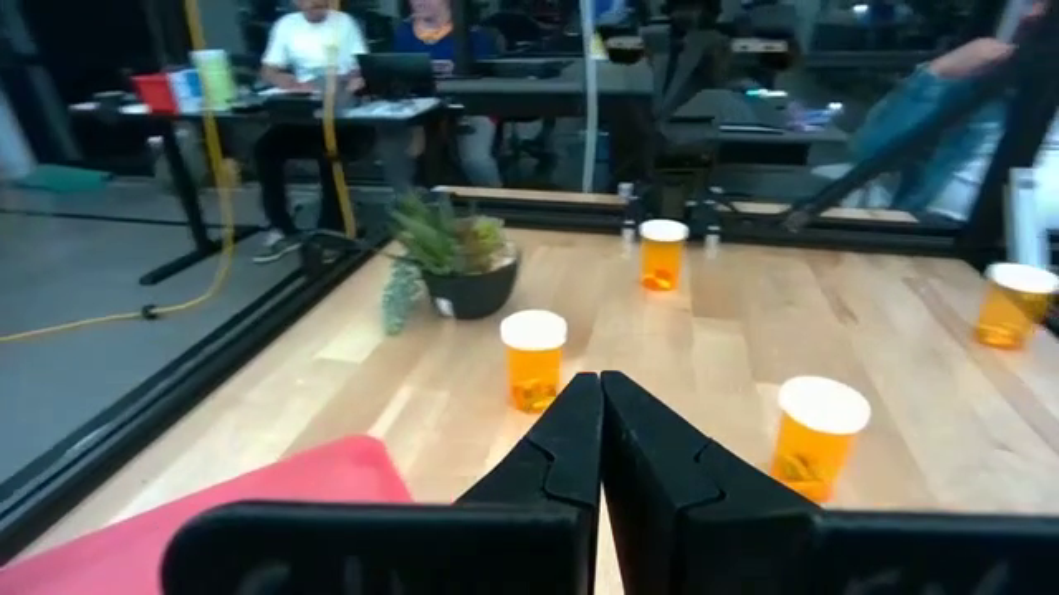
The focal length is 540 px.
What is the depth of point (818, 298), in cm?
55.6
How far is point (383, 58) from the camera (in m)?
2.042
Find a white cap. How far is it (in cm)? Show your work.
Position in the image: (535, 328)
Endpoints: (500, 329), (566, 329)
Span in pixels = 566 − 500 = 66 px
Real span ≈ 4.7 cm
Distance from the camera = focal length × real span / span in pixels = 540 × 4.7 / 66 = 38.5 cm
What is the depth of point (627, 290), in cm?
57.6
